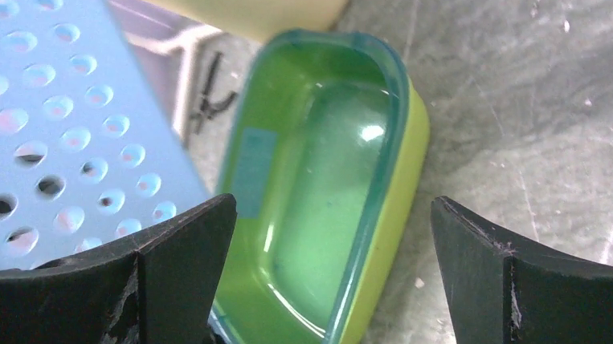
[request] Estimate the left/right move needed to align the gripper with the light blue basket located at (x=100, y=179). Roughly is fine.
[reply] left: 10 cm
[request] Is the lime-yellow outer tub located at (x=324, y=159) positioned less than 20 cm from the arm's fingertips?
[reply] no
